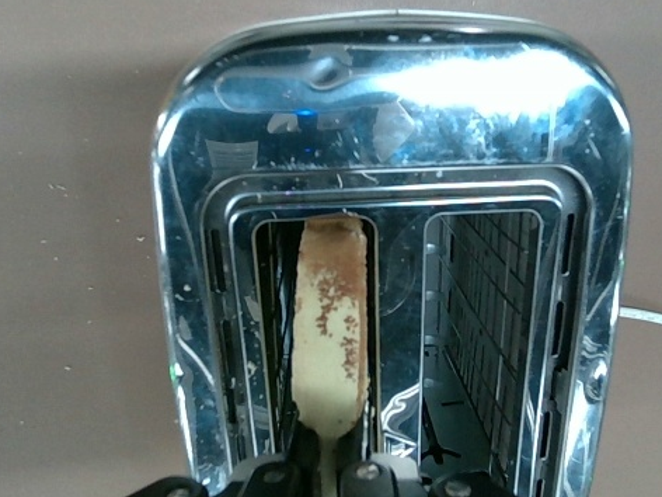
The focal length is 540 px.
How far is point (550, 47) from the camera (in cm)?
15.4
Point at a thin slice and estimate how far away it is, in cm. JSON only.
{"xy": [333, 330], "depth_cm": 13.8}
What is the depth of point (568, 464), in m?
0.199
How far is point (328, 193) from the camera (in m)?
0.157
